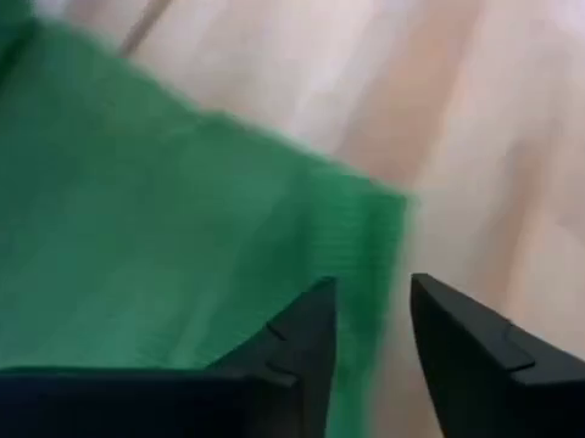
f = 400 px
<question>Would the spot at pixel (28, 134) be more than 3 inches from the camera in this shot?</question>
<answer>yes</answer>
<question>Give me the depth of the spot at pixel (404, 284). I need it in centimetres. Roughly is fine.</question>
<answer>about 13 centimetres</answer>
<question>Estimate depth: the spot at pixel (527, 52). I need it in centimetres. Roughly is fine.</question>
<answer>about 15 centimetres</answer>
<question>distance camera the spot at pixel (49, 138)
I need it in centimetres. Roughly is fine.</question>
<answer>about 13 centimetres</answer>
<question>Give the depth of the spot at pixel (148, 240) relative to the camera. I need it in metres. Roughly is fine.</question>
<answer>about 0.12 metres</answer>
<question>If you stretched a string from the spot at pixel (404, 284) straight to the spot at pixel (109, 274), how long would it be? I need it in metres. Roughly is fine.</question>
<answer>about 0.09 metres</answer>
